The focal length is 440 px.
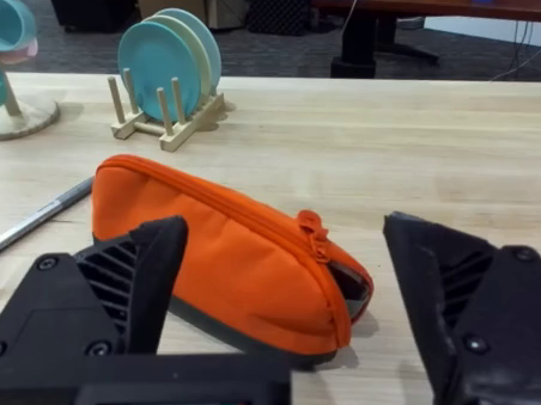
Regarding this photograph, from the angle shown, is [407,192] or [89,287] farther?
[407,192]

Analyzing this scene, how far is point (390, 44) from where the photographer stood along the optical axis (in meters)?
2.73

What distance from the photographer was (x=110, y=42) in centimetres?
315.1

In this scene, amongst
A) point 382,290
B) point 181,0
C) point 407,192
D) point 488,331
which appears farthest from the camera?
point 181,0

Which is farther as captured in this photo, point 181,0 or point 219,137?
point 181,0

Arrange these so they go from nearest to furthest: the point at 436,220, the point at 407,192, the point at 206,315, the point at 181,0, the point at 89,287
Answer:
1. the point at 89,287
2. the point at 206,315
3. the point at 436,220
4. the point at 407,192
5. the point at 181,0

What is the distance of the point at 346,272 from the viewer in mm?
269

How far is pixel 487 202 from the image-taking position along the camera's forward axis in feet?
1.38

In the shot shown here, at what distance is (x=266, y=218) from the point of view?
0.921 ft

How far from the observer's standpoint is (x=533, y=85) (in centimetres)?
60.3

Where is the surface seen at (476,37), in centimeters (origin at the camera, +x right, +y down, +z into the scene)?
(143.2, -114.8, 297.1)

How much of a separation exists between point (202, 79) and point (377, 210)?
0.25m

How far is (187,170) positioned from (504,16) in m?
1.12

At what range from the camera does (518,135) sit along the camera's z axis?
50.6cm

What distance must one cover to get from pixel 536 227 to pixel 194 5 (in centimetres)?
313.0

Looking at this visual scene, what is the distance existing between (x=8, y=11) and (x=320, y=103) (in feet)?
1.21

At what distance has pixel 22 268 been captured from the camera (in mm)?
377

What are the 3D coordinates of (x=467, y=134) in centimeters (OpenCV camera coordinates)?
(23.3, -8.1, 51.1)

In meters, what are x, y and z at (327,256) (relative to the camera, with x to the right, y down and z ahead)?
(0.034, 0.033, 0.265)

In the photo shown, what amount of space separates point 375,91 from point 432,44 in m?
2.65

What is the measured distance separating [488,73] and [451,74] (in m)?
0.22

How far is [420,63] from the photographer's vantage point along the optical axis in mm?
2672

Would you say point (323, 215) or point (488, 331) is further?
point (323, 215)
